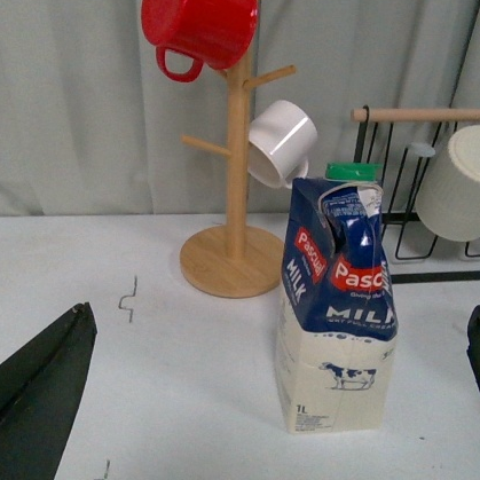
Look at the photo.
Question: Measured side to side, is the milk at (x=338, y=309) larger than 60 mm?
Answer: Yes

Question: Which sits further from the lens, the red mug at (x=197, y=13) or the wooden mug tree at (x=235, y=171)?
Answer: wooden mug tree

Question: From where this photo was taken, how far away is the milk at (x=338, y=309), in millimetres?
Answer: 271

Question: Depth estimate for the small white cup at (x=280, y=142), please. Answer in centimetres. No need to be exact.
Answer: 45

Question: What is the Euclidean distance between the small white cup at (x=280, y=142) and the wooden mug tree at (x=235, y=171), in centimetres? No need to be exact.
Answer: 5

